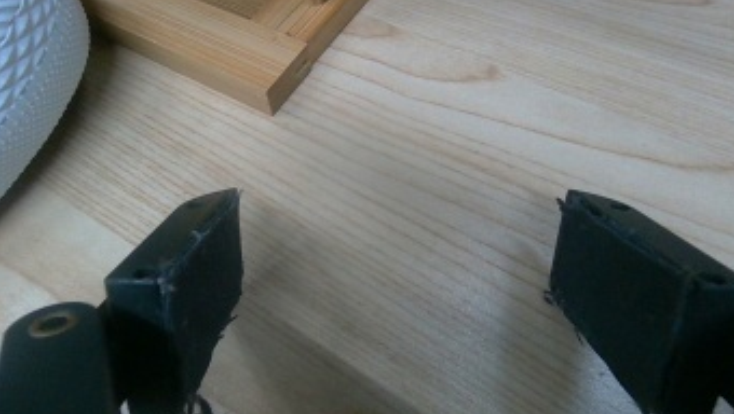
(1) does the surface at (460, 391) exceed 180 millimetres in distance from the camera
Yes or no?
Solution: No
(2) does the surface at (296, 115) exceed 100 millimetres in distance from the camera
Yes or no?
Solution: Yes
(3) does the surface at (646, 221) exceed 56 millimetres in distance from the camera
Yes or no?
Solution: Yes
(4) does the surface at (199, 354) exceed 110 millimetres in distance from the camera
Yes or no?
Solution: No
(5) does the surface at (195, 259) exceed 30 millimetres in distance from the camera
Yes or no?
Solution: Yes
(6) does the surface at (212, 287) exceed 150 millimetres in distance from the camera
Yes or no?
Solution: No
